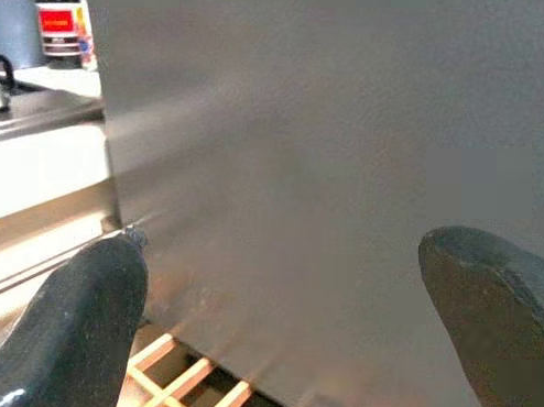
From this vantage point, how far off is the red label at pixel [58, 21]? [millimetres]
581 mm

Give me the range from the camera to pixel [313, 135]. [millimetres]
225 mm

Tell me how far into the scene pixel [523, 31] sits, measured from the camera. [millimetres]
158 mm

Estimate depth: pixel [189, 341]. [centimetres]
36.2 cm

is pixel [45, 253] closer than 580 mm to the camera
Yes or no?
yes

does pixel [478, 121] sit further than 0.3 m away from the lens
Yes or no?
no

